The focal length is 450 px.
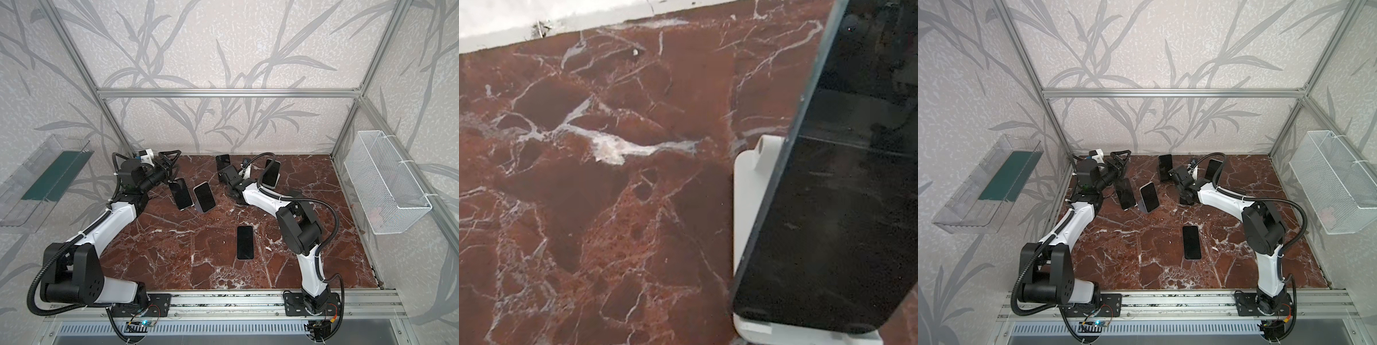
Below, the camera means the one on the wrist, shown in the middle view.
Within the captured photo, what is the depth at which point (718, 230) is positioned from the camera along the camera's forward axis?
0.861 ft

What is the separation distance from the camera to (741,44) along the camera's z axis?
351 mm

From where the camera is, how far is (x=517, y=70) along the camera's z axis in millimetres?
306

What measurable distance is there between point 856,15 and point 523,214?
183 millimetres

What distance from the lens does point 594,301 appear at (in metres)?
0.226

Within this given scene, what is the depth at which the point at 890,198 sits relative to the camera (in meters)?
0.179

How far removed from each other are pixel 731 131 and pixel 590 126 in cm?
8.9

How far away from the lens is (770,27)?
0.365 m

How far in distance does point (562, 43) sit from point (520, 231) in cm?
14.2

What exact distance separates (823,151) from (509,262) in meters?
0.161

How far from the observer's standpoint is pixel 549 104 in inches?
11.58

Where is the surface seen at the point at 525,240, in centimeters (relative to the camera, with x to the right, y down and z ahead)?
(-9.1, 3.5, 23.8)

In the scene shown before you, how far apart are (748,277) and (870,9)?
105 mm

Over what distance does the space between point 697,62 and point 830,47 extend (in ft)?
0.630

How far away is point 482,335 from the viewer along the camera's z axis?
0.673ft

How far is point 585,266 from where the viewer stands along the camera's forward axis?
236 millimetres

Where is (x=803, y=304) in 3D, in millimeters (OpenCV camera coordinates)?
(50, 57, 211)

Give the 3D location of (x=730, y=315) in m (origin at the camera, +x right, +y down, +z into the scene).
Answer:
(0.020, 0.070, 0.235)
